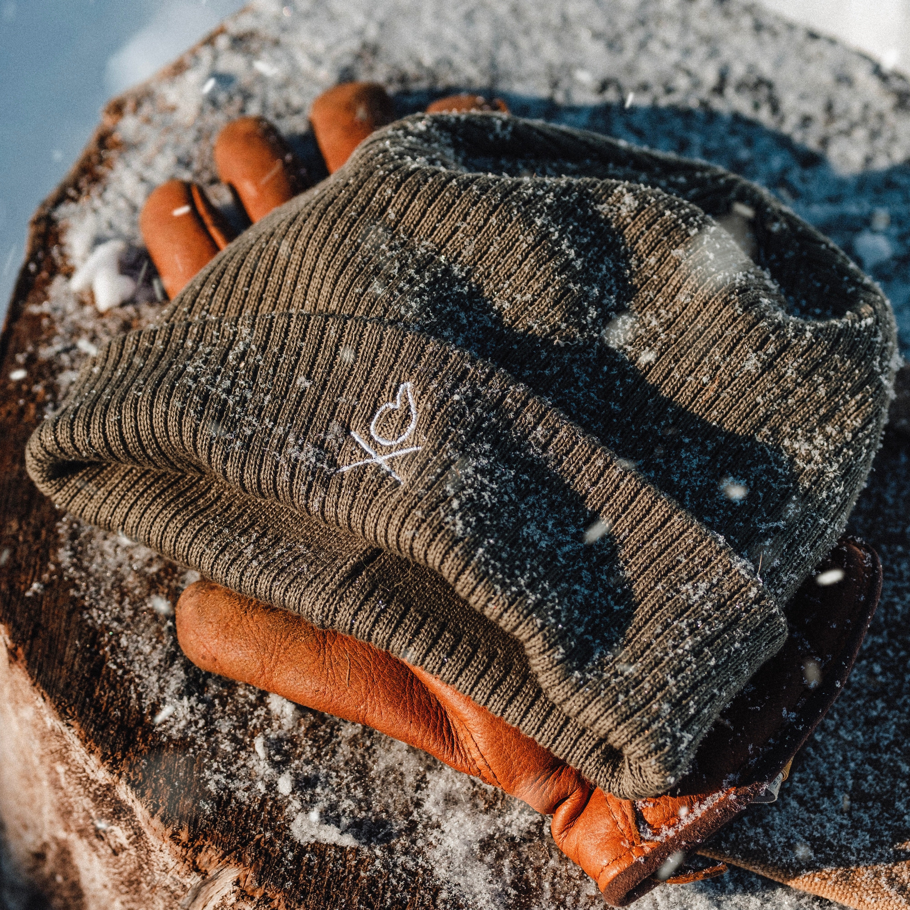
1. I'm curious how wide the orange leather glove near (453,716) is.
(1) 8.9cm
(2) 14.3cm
2
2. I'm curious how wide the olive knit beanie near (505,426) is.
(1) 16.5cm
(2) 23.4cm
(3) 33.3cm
2
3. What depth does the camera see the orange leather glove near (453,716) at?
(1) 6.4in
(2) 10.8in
2
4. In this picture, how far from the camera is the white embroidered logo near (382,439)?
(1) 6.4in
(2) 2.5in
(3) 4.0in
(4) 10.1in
4
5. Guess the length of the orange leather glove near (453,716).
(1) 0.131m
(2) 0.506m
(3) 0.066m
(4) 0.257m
4
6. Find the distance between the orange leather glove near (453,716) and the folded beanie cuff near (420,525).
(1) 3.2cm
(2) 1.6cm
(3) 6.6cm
3
